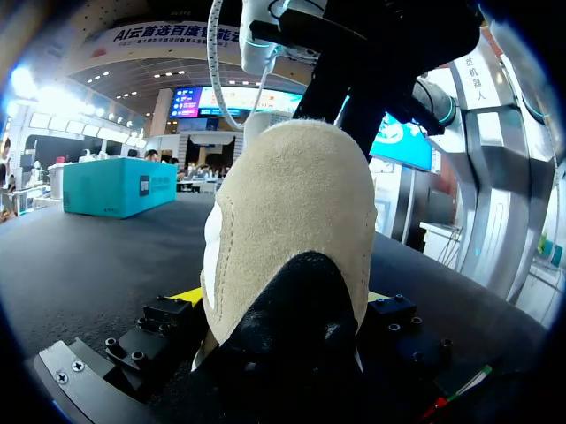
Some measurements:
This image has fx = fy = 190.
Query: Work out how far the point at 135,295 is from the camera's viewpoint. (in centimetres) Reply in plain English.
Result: From the viewpoint of this photo, the point at 135,295 is 11.7 cm away.
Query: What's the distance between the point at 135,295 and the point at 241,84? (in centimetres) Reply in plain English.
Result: The distance of the point at 135,295 from the point at 241,84 is about 760.5 cm.
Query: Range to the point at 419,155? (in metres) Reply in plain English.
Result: The point at 419,155 is at a depth of 1.413 m.
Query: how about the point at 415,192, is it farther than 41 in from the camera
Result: Yes.
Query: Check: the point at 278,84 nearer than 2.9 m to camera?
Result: No.
